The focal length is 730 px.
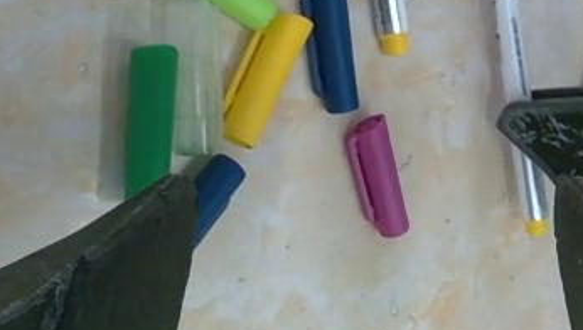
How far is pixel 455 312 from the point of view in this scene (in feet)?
0.942

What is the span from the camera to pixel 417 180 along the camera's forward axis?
0.266m

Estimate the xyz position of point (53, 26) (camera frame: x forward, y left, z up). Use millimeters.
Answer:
(181, 57, 34)

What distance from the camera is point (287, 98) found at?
0.743 ft

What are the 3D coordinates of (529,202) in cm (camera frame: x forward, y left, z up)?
(30.5, -10.2, -1.6)

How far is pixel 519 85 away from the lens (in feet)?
0.922

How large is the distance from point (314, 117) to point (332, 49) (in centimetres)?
2.3

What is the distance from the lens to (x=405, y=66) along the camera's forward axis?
25.7cm

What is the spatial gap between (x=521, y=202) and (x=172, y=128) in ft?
0.576

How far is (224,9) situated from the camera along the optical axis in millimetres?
204

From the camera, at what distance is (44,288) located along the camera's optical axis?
0.301 feet

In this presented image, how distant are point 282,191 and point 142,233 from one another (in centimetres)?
11.3

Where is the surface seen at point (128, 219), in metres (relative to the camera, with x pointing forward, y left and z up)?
(0.118, 0.025, -0.008)

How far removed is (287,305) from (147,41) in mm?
94

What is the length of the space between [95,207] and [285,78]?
0.207ft

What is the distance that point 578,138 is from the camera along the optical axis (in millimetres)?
251

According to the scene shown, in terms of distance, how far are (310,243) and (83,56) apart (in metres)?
0.094

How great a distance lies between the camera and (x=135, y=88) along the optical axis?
186 millimetres
